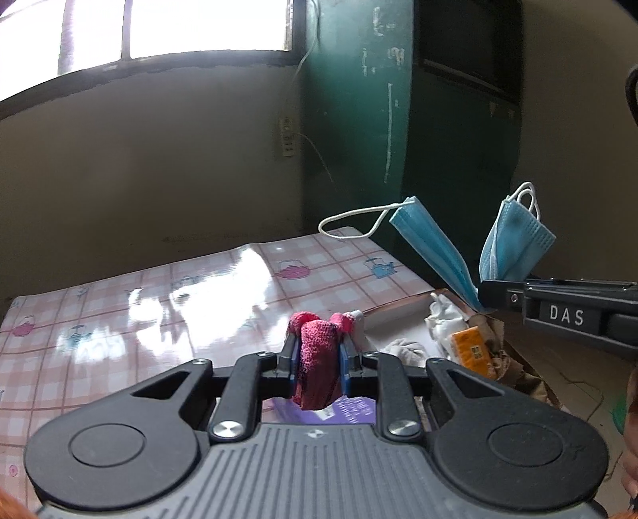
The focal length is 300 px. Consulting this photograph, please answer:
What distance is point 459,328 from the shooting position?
36.2 cm

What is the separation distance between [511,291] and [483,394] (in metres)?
0.090

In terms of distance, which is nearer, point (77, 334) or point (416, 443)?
point (416, 443)

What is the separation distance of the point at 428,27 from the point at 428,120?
0.976ft

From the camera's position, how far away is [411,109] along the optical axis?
0.672 meters

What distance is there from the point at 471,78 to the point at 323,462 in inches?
45.97

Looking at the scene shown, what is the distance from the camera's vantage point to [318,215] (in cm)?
123.4

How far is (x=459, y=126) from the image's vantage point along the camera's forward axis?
78.9cm

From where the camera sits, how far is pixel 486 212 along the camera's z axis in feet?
3.653

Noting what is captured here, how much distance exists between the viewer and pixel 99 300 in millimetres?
454

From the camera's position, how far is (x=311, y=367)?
12.5 centimetres

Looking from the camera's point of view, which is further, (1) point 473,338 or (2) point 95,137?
(2) point 95,137

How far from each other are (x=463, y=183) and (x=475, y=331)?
0.766m

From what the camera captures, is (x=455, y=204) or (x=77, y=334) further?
(x=455, y=204)

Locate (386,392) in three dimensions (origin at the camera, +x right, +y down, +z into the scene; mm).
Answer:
(19, 33, 77)

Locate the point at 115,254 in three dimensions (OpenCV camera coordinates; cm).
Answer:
(-78.4, -7.0, 95.5)

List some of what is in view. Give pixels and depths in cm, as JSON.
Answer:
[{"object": "pink checked cover", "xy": [160, 304], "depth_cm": 46.3}, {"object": "orange packet", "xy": [473, 351], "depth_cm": 31.8}, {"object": "rolled magenta cloth", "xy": [318, 359], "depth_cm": 12.7}, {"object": "green cabinet", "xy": [359, 120], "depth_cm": 84.9}, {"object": "cardboard box", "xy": [403, 315], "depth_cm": 44.1}]

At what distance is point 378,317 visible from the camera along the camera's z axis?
1.395 feet
